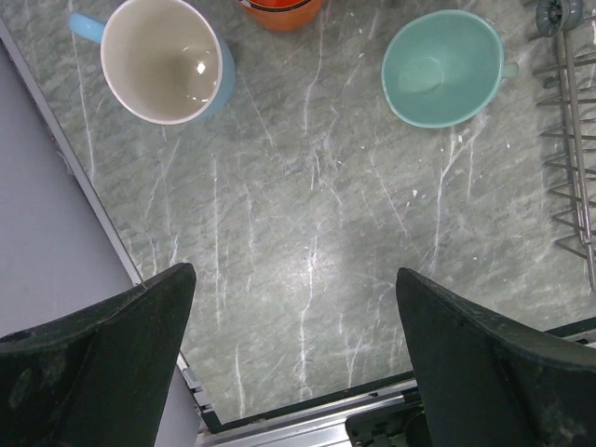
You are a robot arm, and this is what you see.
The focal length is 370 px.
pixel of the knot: not in frame
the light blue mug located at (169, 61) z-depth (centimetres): 34
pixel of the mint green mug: (441, 67)
